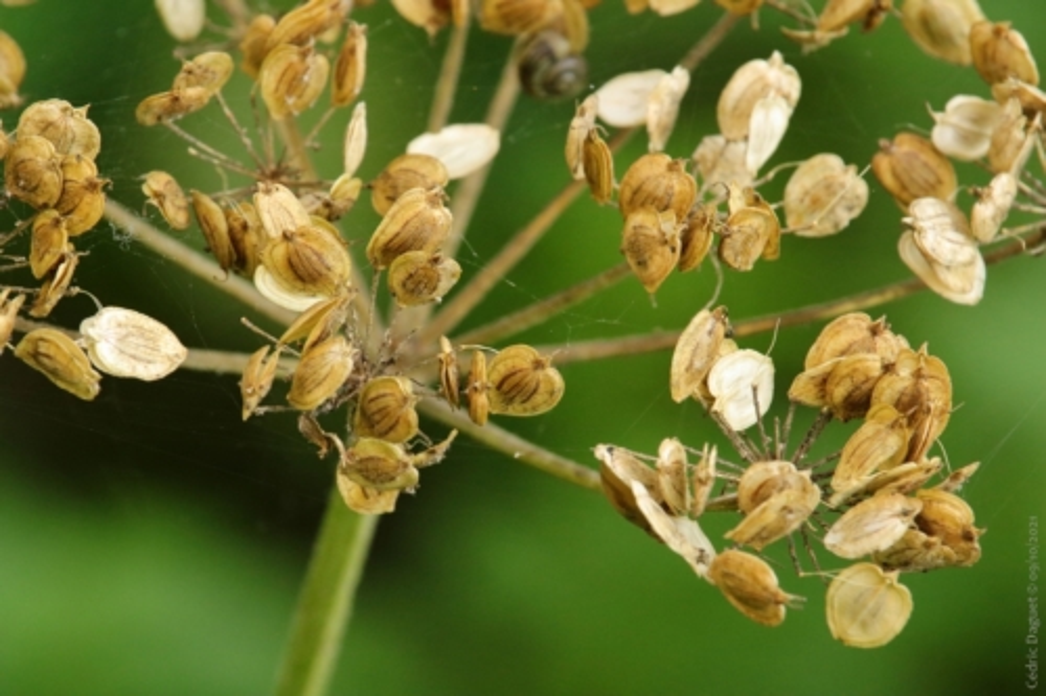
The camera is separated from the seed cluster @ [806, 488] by 0.16 m.
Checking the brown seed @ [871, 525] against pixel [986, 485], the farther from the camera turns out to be pixel [986, 485].
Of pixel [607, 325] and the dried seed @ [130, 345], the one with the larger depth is pixel [607, 325].
